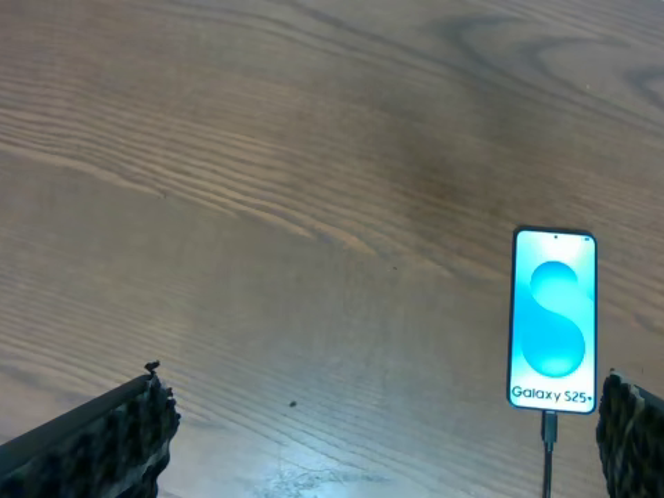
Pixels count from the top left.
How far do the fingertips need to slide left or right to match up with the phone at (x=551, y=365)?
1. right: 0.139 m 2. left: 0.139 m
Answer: 1
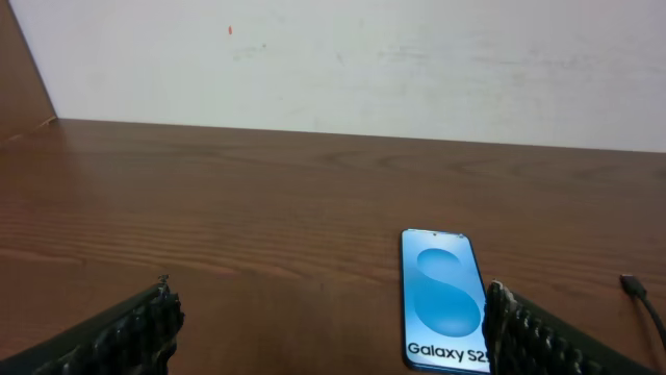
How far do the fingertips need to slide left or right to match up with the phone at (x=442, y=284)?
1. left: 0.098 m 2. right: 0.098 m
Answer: 2
